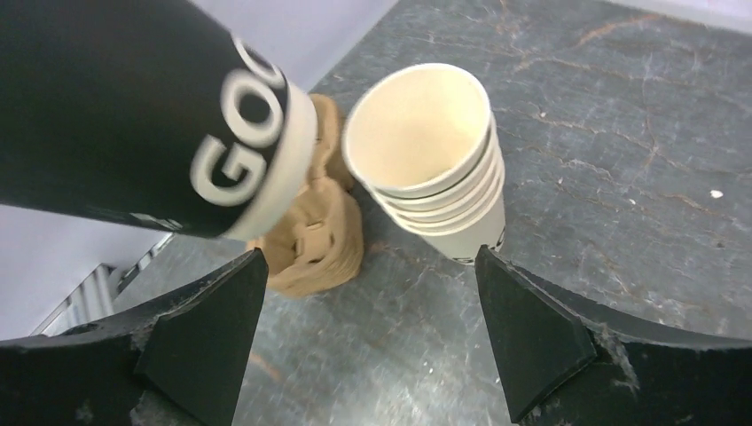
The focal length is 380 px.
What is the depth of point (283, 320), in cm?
41.8
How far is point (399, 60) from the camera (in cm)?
51.6
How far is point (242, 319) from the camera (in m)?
0.123
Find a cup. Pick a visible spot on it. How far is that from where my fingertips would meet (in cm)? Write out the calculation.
Where the fingertips would meet: at (370, 257), depth ≈ 15.0 cm
Cup: at (419, 128), depth ≈ 25.3 cm
Ahead = object depth - fingertip depth = 25.3 - 15.0 = 10.3 cm
Right of the fingertips ≈ 3.1 cm
Down from the fingertips ≈ -7.3 cm
Total distance = √(ahead² + right² + down²) = √(10.3² + 3.1² + (-7.3)²) = 13.0 cm
